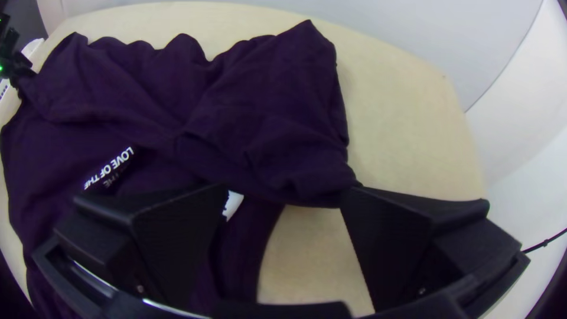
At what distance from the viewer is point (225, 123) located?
13.1 cm

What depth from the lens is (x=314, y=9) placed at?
0.398 metres

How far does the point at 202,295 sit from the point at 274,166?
0.102 m

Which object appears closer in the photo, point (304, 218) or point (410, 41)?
point (304, 218)

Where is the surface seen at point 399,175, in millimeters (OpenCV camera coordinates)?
(113, 39, 174)

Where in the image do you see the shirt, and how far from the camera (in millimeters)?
[254,124], 137 millimeters

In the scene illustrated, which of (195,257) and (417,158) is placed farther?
(417,158)

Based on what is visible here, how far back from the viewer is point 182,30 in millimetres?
248

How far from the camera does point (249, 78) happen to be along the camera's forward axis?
148mm

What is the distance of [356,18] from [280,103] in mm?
389

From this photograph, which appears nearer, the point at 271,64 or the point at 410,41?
the point at 271,64

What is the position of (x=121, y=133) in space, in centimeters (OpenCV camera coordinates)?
(-13.7, -0.1, 13.2)

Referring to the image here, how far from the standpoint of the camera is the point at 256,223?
131mm

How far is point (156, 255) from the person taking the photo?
0.047 m

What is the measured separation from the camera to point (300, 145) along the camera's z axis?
0.439 ft

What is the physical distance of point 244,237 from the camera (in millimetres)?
125

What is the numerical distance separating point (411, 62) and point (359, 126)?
226 millimetres
